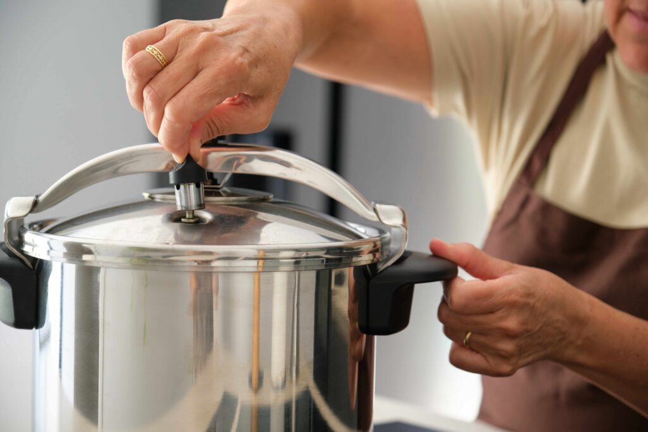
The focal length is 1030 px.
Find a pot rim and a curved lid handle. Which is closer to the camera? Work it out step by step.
Pot rim: at (207, 252), depth ~ 65.2 cm
Curved lid handle: at (212, 163), depth ~ 72.1 cm
Comparison: 65.2 < 72.1
Closer to the camera: pot rim
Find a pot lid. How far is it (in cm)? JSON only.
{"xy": [211, 237], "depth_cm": 67.5}
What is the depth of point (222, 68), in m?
0.728
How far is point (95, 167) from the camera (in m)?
0.725
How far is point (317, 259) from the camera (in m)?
0.681
